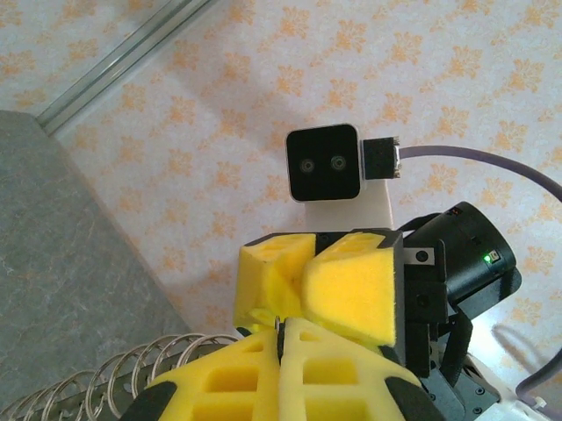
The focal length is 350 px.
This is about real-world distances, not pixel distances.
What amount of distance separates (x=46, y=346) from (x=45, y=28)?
410 mm

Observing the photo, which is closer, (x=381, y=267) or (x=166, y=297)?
(x=381, y=267)

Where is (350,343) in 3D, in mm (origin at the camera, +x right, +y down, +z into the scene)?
(16, 28, 73)

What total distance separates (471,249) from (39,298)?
0.469 meters

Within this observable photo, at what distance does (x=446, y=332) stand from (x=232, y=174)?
46.5 cm

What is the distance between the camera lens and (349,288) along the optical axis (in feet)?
0.360

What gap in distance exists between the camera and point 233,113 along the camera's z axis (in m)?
0.611

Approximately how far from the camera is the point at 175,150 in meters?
0.636

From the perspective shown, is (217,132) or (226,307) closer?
(217,132)

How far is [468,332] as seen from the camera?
0.781ft

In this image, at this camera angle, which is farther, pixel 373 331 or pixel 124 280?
pixel 124 280

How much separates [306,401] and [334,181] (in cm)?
14.9

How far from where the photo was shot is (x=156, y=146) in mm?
639

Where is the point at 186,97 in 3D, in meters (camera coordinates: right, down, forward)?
(-0.161, -0.203, 0.615)

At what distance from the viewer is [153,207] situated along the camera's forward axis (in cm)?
66.2

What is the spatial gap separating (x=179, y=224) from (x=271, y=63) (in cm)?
33.9

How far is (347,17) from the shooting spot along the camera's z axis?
0.561 meters

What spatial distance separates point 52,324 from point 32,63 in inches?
14.73

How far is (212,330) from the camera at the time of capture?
0.692 metres

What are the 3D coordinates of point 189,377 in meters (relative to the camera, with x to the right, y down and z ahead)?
(-0.016, 0.031, 0.064)

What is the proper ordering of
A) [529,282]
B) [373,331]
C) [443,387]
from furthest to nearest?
[529,282], [443,387], [373,331]

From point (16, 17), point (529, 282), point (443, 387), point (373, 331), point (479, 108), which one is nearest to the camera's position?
point (373, 331)

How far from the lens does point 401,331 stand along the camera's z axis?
5.02 inches
